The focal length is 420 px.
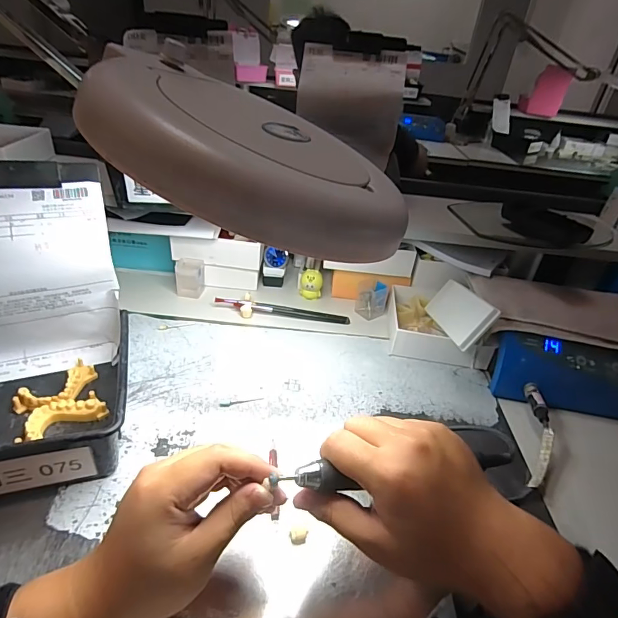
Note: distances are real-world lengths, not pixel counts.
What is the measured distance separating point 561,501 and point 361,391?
0.216 m

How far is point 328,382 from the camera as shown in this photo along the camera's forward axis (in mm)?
492

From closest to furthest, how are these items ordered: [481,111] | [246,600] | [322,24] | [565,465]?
[246,600] < [565,465] < [322,24] < [481,111]

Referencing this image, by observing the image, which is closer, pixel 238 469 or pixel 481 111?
pixel 238 469

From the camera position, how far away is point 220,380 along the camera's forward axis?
0.482 meters

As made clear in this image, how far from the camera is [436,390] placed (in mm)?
500

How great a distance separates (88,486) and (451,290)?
47.4cm

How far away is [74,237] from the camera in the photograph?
0.417 metres

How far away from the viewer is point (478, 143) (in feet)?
6.728

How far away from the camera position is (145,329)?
54.7 cm

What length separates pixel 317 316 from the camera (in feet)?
1.985

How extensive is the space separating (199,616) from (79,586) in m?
0.090

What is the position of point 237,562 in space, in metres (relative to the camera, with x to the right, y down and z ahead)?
(-0.055, 0.195, 0.320)

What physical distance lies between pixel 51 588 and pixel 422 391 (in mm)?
386

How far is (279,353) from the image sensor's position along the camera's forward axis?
52.9cm

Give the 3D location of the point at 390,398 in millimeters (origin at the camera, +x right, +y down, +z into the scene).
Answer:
(93, 103, 478)

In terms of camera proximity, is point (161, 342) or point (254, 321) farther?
point (254, 321)

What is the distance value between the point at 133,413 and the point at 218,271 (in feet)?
0.968

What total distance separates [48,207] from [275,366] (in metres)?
0.293

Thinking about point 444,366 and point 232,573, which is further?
point 444,366

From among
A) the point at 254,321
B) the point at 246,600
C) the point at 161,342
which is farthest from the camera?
the point at 254,321

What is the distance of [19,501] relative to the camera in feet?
1.115

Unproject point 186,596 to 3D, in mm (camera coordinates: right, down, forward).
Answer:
(-72, 168, 244)
